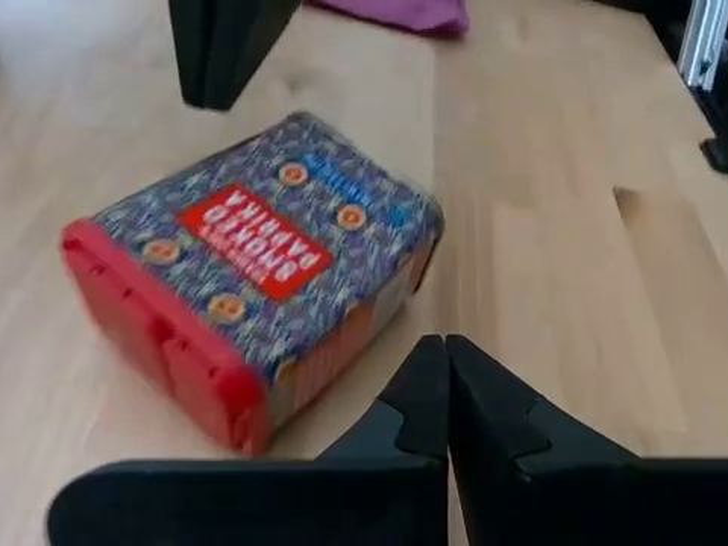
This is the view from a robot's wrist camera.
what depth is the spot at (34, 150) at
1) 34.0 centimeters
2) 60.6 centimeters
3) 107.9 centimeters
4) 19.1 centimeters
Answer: 4
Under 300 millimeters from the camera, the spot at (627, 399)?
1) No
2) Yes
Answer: 2
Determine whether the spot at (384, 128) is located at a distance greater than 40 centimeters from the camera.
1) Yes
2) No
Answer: 2
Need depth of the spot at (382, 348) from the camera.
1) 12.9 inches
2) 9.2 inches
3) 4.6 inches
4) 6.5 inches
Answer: 4
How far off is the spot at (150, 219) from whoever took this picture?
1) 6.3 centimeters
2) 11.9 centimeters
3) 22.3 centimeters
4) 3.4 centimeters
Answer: 2
